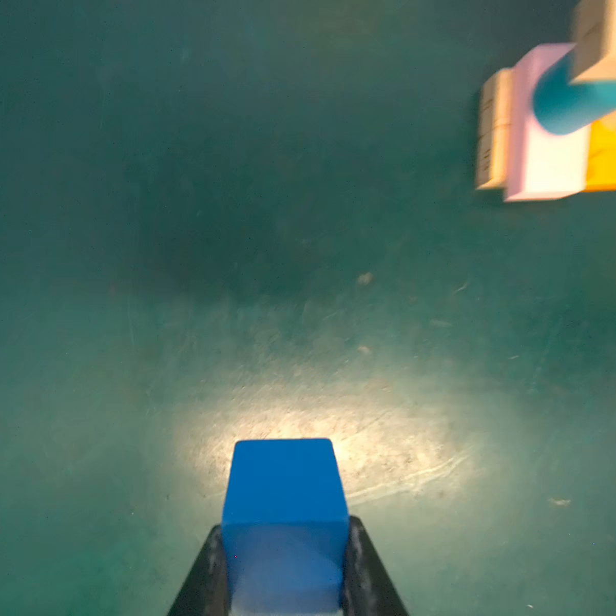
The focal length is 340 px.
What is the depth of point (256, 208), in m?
0.198
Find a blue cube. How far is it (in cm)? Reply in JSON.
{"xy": [284, 516], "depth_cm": 8.3}
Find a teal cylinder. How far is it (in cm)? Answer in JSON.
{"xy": [569, 106], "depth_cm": 14.3}
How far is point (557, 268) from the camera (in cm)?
20.3
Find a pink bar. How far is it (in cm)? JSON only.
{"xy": [548, 159], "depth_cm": 16.4}
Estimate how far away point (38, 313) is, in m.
0.207
